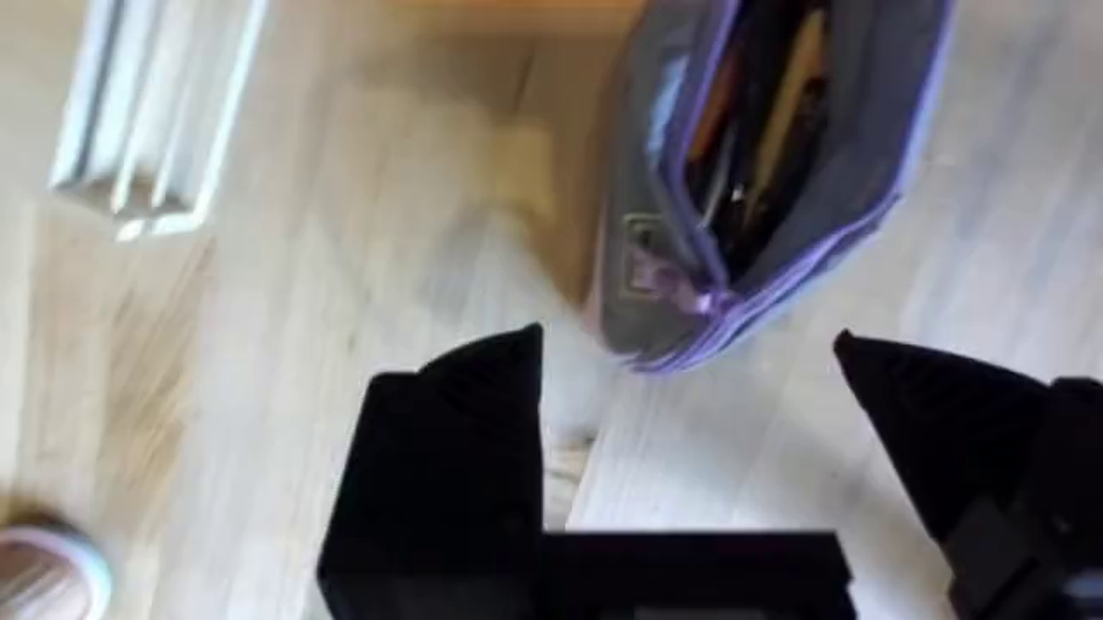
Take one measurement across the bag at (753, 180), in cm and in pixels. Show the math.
Actual span ≈ 12.1 cm
Edges: (608, 163), (897, 198)
Span in pixels = √((897 − 608)² + (198 − 163)²) = 291 px
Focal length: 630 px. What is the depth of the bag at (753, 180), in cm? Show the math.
Depth = focal length × actual span / span in pixels = 630 × 12.1 / 291 = 26.2 cm
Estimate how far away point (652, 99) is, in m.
0.265
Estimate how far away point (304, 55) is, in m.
0.319
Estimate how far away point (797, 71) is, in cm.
29.2
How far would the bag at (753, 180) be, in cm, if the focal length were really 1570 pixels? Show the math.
Depth = focal length × actual span / span in pixels = 1570 × 12.1 / 291 = 65.3 cm
